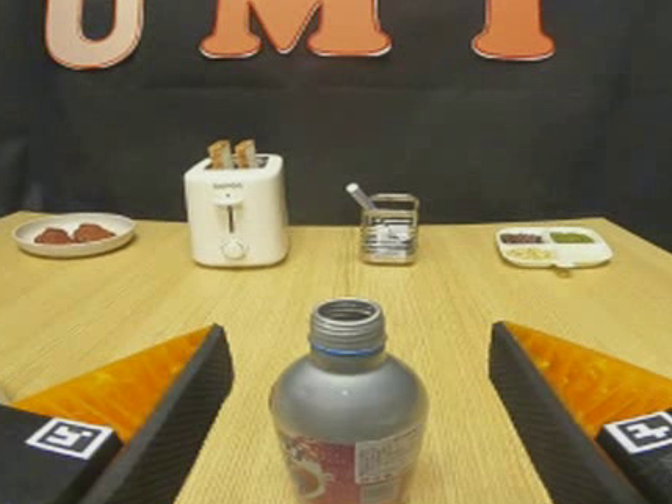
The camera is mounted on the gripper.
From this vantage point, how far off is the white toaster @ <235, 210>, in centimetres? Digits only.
72.8

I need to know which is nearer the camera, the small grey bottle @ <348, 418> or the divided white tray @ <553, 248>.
small grey bottle

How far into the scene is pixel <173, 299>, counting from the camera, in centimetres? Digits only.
66.1

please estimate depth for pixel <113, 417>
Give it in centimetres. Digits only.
10.1

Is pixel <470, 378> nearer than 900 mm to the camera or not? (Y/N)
Y

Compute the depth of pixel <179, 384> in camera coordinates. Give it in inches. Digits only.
4.7

